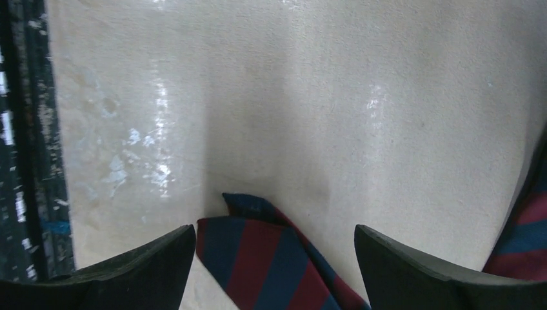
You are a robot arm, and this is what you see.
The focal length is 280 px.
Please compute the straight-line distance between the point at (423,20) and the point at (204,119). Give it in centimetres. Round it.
13cm
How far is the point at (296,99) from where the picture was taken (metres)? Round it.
0.16m
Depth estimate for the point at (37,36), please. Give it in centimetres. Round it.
14cm
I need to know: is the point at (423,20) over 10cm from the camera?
yes
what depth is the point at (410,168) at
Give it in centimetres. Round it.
17cm
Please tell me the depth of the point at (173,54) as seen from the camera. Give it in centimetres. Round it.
14cm
